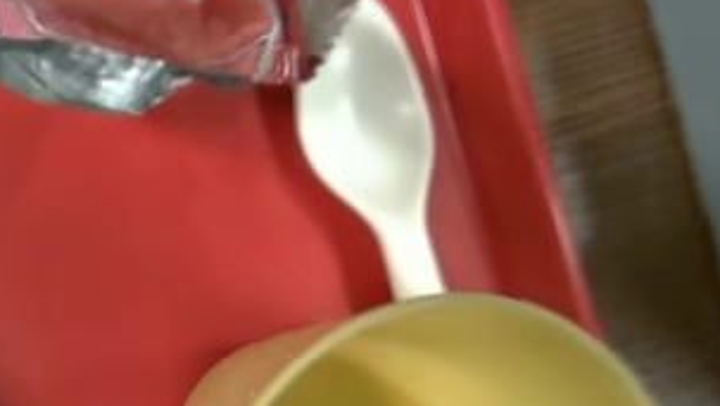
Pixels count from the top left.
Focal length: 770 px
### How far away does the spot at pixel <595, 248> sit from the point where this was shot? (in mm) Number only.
224

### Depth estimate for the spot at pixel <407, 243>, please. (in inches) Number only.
7.4

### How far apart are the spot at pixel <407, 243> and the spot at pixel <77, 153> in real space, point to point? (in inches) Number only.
3.2

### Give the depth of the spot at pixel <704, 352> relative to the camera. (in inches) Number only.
9.2

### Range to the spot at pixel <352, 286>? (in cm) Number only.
19.2

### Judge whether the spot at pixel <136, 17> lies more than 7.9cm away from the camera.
yes

